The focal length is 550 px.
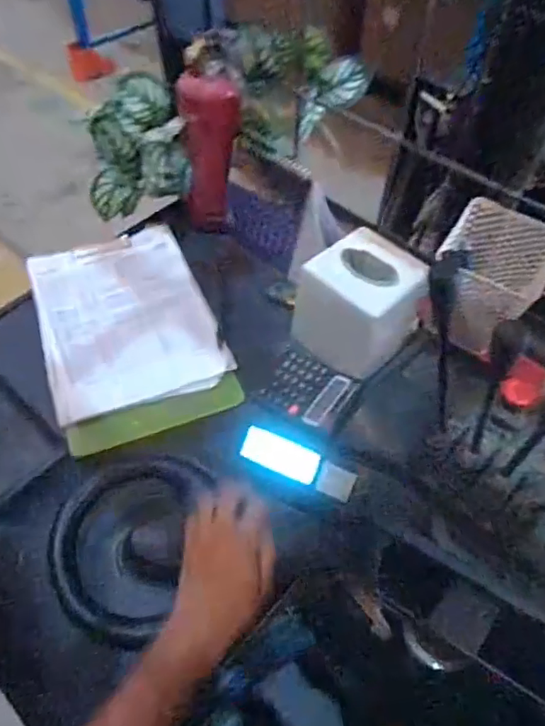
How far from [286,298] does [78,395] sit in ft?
1.07

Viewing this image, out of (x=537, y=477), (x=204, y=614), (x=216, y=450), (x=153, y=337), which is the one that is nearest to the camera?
(x=204, y=614)

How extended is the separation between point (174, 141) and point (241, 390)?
0.39m

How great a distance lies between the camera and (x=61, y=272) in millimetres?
815

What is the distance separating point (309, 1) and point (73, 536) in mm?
698

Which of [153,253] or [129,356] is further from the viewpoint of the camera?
[153,253]

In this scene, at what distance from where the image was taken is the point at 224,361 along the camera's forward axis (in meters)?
0.75

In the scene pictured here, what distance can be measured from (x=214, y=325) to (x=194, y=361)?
2.68 inches

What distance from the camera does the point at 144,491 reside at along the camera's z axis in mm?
663

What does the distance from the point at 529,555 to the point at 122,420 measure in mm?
491

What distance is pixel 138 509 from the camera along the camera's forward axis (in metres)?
0.65

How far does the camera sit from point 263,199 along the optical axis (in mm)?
837

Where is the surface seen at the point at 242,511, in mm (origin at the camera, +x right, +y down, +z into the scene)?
(-32, 156, 576)

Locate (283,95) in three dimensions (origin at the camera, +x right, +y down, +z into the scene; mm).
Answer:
(15, -370, 759)

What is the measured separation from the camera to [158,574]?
62.8 cm

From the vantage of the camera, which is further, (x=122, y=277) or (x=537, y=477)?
(x=122, y=277)

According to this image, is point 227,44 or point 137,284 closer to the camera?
point 227,44

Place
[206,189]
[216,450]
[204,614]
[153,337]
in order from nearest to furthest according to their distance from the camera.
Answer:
[204,614], [216,450], [153,337], [206,189]

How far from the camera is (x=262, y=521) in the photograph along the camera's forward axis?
577 mm

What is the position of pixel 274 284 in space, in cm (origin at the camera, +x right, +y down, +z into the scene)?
(0.4, -12.2, 85.0)

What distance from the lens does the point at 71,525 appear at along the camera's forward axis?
24.28 inches

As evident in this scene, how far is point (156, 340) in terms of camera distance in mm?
771

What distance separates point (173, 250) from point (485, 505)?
57.1cm
